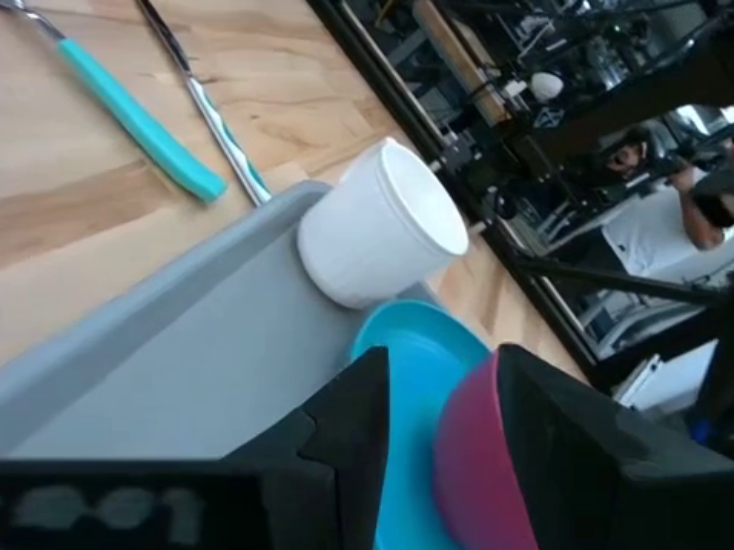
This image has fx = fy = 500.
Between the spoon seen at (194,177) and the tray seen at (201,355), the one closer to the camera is the tray.
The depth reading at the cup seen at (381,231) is 29.4 centimetres.
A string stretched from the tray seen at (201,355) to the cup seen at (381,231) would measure 12.0 centimetres.
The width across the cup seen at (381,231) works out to 10.8 centimetres.
